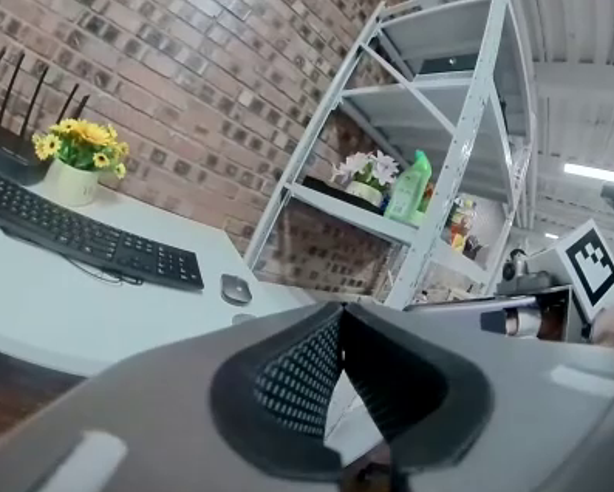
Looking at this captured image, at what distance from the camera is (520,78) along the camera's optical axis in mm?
541

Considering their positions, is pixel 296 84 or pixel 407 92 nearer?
pixel 407 92

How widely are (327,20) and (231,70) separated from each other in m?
0.474

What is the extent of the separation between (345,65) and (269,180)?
0.560 m

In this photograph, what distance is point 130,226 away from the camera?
48.9 centimetres

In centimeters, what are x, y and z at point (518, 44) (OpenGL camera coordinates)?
(74.2, 66.9, -41.0)

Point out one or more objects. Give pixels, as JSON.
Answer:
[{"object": "keyboard", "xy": [76, 228]}]

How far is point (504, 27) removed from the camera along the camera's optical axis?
1.264 feet

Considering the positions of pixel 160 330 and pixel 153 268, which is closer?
pixel 160 330

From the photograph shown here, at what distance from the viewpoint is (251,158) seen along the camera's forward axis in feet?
2.562

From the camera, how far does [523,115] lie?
0.717 m

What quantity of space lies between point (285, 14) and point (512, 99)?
1.076 meters

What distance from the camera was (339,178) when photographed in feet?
2.386

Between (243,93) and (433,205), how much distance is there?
2.247 feet

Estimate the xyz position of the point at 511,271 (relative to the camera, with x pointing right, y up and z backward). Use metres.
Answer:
(0.191, -0.035, -0.178)

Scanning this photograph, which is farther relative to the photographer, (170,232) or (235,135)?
(235,135)

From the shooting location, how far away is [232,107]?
0.669m

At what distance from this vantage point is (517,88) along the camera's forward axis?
60.2 cm
